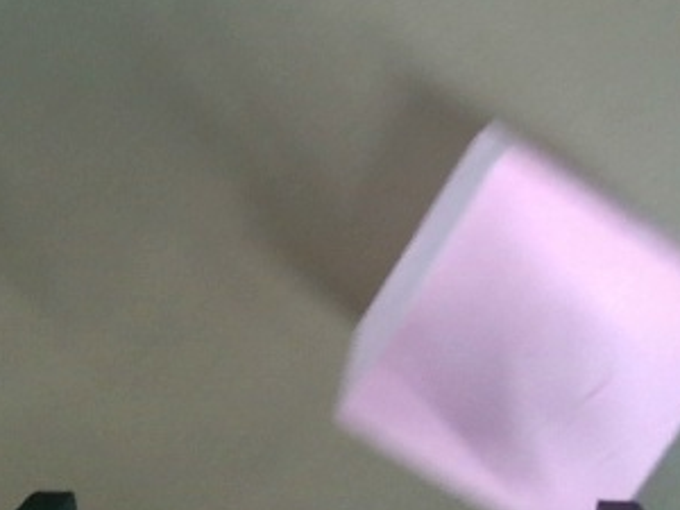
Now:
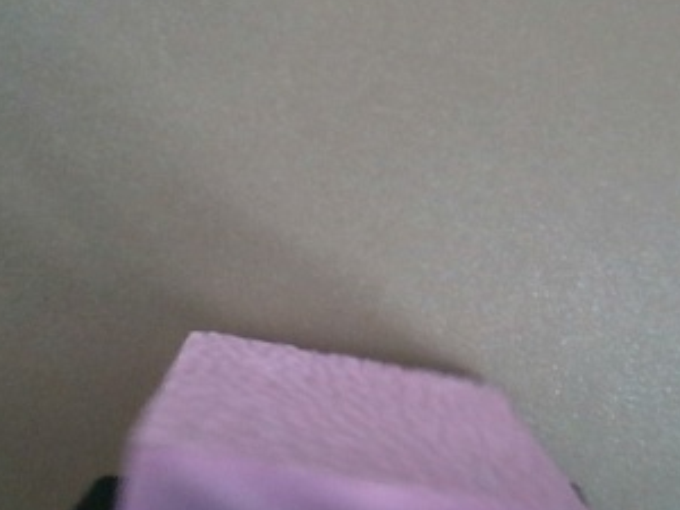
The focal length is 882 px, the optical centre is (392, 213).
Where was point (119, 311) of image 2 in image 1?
[420, 124]
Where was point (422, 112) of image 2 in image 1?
[671, 20]
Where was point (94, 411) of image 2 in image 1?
[388, 192]
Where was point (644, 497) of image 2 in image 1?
out of view
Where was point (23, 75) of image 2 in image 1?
out of view
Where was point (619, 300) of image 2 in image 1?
out of view
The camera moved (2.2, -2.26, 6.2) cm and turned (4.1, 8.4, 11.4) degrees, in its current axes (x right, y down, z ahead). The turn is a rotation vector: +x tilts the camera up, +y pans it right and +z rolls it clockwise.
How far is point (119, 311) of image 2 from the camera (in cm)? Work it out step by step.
In image 1: (420, 124)
Lens distortion: small
Corrected for the turn = (420, 124) rotated by (-4.1, -8.4, -11.4) degrees = (279, 196)
Parallax in x = 279 - 119 = 160 px
Pixels from centre = 279 - 392 = -113 px
Depth = (focal length · move right - pixels from centre · move ahead) / parallax = (882 · 2.2 - (-113) · 6.2) / 160 = (1940.4 - (-700.6)) / 160 = 2641 / 160 = 16.5 cm
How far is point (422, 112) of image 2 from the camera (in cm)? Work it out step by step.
In image 1: (671, 20)
Lens distortion: small
Corrected for the turn = (671, 20) rotated by (-4.1, -8.4, -11.4) degrees = (497, 54)
Parallax in x = 497 - 422 = 75 px
Pixels from centre = 497 - 392 = 105 px
Depth = (focal length · move right - pixels from centre · move ahead) / parallax = (882 · 2.2 - 105 · 6.2) / 75 = (1940.4 - 651) / 75 = 1289.4 / 75 = 17.2 cm
